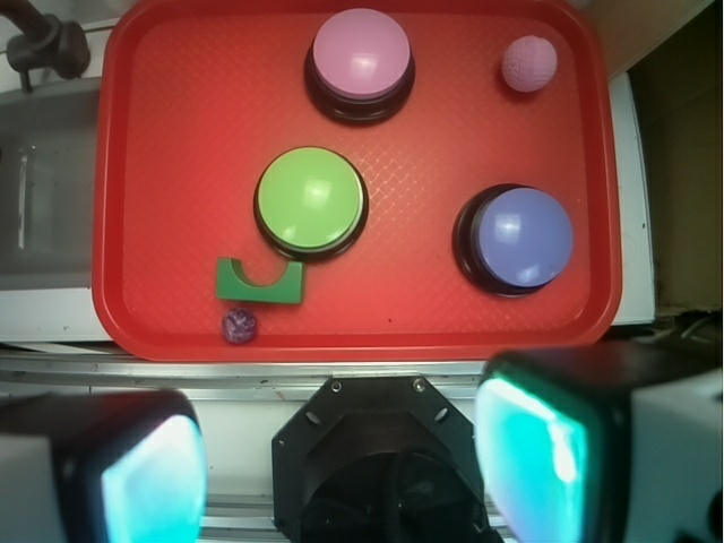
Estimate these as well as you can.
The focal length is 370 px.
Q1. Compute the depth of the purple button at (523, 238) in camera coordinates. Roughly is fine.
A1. 26 cm.

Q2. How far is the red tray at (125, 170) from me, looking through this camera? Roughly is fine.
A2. 30 cm.

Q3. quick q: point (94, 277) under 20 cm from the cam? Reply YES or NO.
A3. NO.

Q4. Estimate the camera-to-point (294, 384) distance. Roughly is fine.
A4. 30 cm.

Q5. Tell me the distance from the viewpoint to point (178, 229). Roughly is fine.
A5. 30 cm.

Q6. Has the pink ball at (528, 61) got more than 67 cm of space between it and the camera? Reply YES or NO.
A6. NO.

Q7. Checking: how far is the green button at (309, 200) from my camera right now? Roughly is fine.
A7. 26 cm.

